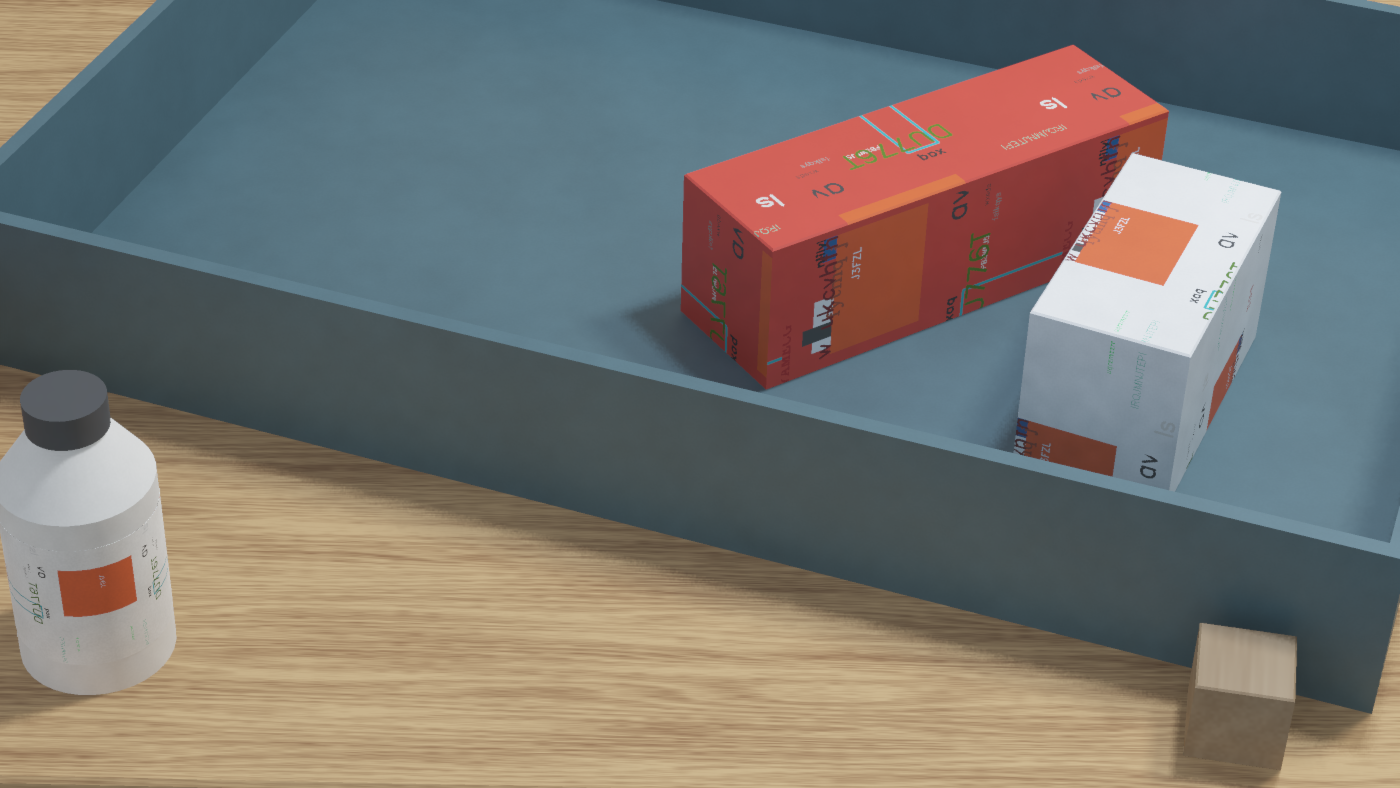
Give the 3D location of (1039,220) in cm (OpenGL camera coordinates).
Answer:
(14.8, 7.6, -122.7)

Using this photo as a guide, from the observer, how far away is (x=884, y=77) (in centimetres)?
139.2

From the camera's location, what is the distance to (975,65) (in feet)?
4.61

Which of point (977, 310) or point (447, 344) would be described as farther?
point (977, 310)

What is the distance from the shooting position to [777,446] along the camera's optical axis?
1069 millimetres

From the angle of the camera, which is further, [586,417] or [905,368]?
[905,368]

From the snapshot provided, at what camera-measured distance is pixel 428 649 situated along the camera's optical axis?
3.473 ft

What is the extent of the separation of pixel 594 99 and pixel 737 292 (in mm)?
225

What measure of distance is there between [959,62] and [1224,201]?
26.5 centimetres

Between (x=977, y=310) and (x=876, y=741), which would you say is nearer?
(x=876, y=741)

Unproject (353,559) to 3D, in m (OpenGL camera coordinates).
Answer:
(-0.135, -0.065, -1.099)

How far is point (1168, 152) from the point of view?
4.407 ft

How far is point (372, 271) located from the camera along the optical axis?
124.9cm

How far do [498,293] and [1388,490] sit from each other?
38.9 cm

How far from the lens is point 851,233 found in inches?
45.82

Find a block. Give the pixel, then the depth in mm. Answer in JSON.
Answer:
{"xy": [1240, 696], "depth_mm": 1000}

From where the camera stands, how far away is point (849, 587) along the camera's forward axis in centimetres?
109.2

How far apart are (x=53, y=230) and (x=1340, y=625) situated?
53.1 centimetres
